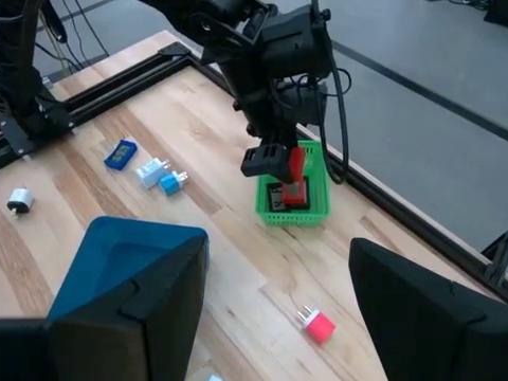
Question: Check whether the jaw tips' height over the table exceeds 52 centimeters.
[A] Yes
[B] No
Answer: B

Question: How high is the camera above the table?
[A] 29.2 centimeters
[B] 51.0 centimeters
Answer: B

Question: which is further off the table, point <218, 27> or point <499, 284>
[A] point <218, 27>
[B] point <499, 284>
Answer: A

